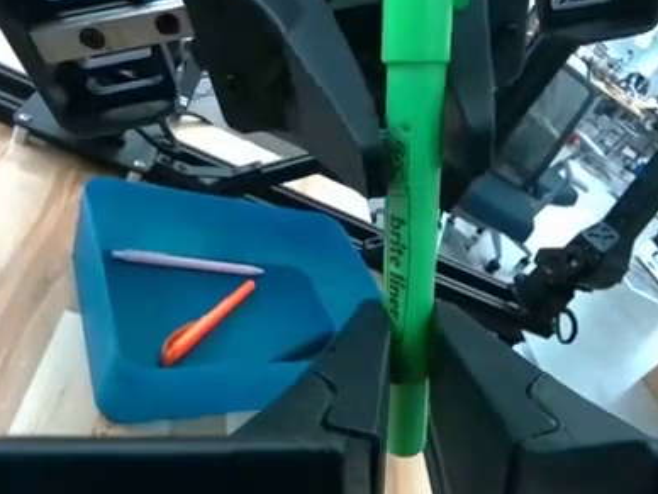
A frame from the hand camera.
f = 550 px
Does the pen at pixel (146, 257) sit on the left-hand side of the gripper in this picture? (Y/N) Y
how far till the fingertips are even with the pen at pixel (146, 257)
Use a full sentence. Looking down the gripper's axis, the fingertips are behind the pen at pixel (146, 257) by 347 millimeters.
